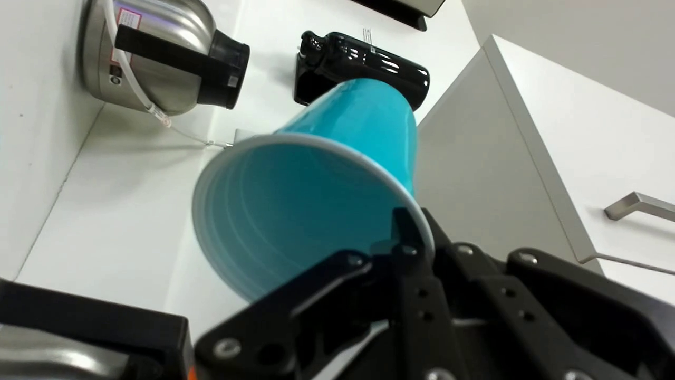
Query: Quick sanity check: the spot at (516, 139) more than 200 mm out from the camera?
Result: Yes
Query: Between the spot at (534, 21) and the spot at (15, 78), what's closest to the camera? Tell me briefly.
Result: Going with the spot at (15, 78).
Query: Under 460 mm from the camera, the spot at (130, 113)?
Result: No
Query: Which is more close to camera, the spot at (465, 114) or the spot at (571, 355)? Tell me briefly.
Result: The spot at (571, 355) is the nearer one.
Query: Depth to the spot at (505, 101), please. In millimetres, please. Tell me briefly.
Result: Roughly 478 mm from the viewpoint.
